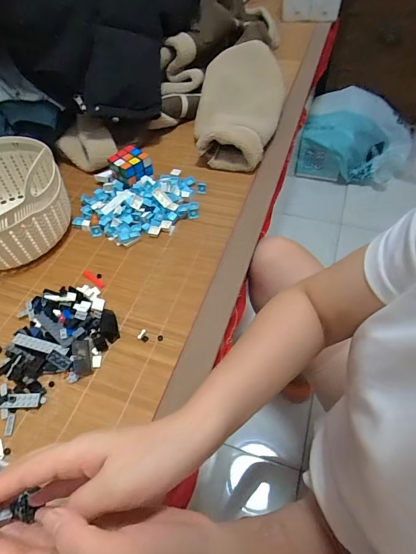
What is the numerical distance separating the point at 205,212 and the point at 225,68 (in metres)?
0.446

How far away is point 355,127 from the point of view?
54.91 inches

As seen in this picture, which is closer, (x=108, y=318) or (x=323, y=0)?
(x=108, y=318)

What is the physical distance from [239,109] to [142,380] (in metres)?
0.624

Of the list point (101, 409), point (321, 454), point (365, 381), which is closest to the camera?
point (365, 381)

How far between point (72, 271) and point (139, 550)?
1.474 feet

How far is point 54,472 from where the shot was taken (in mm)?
237

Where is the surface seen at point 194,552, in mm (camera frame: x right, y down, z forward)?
(-9, 175, 227)

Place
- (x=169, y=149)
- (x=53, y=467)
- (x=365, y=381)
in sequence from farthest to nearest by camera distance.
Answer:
1. (x=169, y=149)
2. (x=365, y=381)
3. (x=53, y=467)

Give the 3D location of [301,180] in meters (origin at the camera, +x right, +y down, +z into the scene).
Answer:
(0.373, -0.389, 1.419)

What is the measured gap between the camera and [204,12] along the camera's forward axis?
0.926 m

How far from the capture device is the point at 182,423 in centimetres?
26.3

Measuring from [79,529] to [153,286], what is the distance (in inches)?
14.81

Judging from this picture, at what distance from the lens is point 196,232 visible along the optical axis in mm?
627

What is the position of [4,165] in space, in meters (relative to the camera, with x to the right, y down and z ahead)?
(-0.379, -0.209, 0.658)

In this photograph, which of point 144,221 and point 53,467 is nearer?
point 53,467

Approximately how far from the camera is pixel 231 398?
0.287 meters

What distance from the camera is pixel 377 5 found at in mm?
1234

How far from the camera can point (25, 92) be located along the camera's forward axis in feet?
2.184

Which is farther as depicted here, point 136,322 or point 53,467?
point 136,322

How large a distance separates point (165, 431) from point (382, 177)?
1.405 meters

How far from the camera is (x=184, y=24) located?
943 millimetres

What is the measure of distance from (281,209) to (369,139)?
19.28 inches
